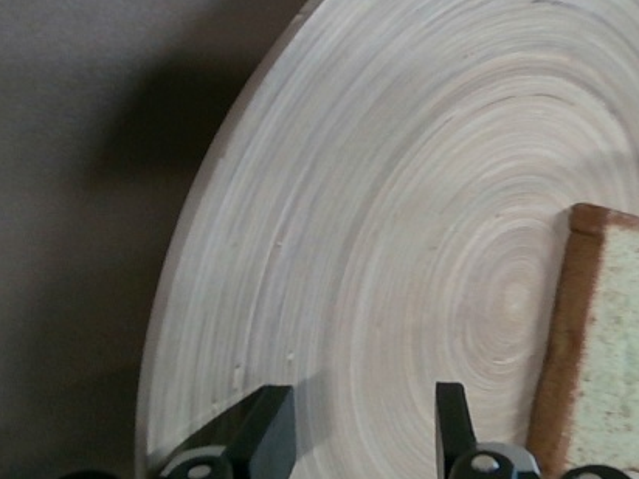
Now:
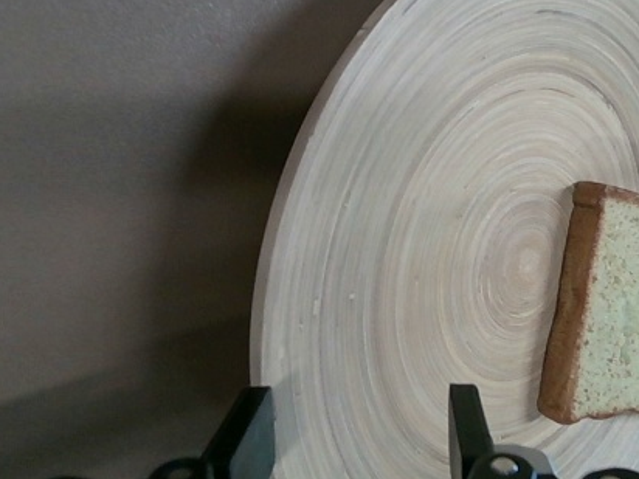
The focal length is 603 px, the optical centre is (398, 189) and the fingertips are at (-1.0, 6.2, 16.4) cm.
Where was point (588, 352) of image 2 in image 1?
[583, 405]
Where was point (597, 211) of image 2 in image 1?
[598, 240]
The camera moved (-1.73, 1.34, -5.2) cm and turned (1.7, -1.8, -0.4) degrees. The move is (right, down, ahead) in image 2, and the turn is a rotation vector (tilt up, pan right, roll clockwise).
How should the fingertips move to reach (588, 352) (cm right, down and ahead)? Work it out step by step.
Match in image 1: (583, 405)
Lens distortion: small
With the camera's turn undone = (583, 405) rotated by (-1.7, 1.8, 0.4) degrees = (605, 429)
Disparity in y = 429 − 352 = 77 px
Pixels from centre = 429 − 189 = 240 px
Depth = (focal length × move down − pixels from centre × move ahead) / disparity = (603 × 1.34 − 240 × (-5.2)) / 77 = (808.02 − (-1248)) / 77 = 2056.02 / 77 = 26.7 cm
Right of the camera = (x − centre x) × depth / focal length = (588 − 398) × 26.7 / 603 = 8.4 cm
Down from the camera = (y − centre y) × depth / focal length = (352 − 189) × 26.7 / 603 = 7.2 cm
Offset = (right, down, depth) − fingertips = (8.4, 7.2, 26.7) − (-1.0, 6.2, 16.4) = (9.4, 1.0, 10.3) cm
If I closed now, would that point be between the fingertips? no
